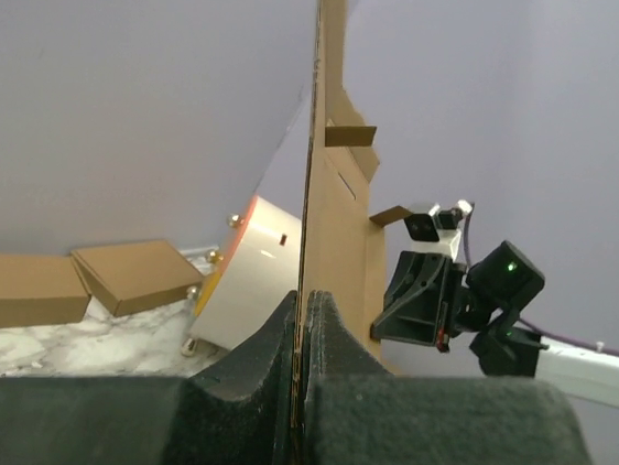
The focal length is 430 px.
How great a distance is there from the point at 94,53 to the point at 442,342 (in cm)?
54.9

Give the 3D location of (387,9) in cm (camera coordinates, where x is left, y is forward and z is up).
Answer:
(-15.5, 86.3, 44.3)

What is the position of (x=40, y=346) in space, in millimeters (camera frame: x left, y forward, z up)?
(348, 564, -148)

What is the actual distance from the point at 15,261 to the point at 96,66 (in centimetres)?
28.4

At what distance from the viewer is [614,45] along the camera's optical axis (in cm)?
68.1

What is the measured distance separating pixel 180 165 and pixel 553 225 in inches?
26.66

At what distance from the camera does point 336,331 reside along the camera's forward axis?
10.3 centimetres

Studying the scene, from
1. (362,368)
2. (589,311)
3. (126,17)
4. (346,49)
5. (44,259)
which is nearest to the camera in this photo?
(362,368)

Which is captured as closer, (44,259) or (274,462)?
(274,462)

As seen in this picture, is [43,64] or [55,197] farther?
[55,197]

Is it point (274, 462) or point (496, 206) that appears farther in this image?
point (496, 206)

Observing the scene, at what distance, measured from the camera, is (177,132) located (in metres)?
0.747

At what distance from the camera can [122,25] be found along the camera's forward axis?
0.568 m

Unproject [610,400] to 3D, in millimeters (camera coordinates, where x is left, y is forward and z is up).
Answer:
(-329, 446, -183)

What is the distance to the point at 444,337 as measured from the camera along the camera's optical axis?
1.473 ft

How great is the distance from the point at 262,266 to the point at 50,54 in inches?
14.20

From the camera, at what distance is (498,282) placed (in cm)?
46.1

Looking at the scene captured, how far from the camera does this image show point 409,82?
2.796ft

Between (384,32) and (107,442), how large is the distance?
95.0cm

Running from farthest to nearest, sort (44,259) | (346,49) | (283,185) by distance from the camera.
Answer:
(283,185), (346,49), (44,259)

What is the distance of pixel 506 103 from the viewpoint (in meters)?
0.768

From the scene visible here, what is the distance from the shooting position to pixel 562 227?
0.736 metres

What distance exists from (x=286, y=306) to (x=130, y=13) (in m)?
0.578
